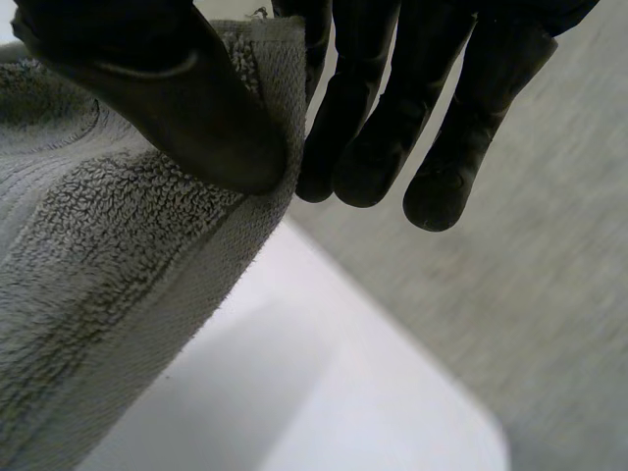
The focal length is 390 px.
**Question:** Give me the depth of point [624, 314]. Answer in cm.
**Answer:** 48.6 cm.

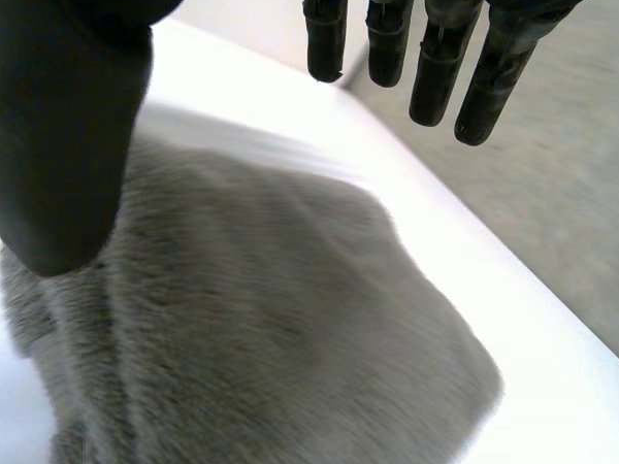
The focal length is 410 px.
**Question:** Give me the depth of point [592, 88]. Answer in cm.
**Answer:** 54.9 cm.

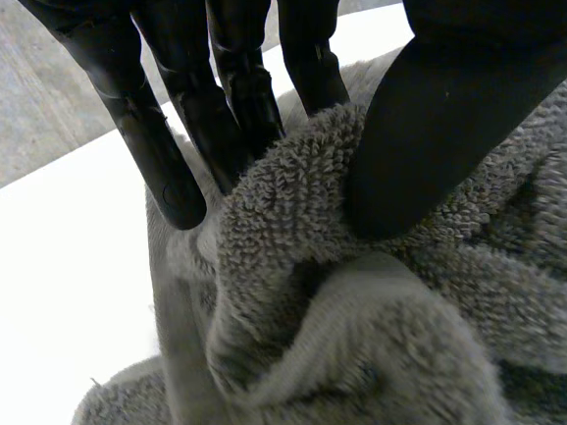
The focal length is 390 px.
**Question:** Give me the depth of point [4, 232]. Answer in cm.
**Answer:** 43.9 cm.

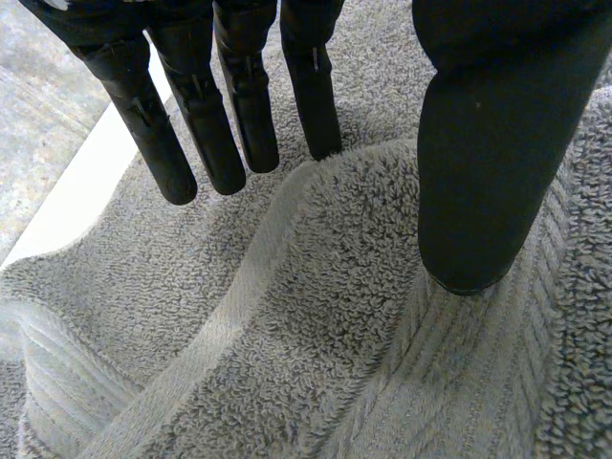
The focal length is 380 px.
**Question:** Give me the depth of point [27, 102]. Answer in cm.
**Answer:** 48.7 cm.

